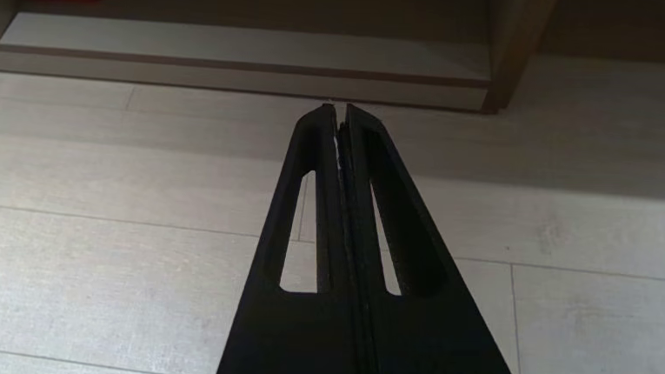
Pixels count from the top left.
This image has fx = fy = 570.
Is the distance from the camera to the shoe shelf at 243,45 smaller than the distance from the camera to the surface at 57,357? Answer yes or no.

no

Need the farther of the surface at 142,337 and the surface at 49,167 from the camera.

the surface at 49,167

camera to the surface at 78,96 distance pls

89.5 centimeters

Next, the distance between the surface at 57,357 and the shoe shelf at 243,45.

51.0 centimeters

